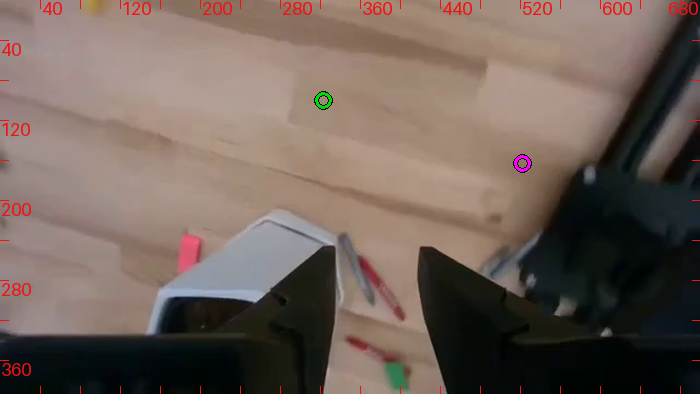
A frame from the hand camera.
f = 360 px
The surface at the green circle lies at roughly 309 mm from the camera.
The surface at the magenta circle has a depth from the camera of 305 mm.
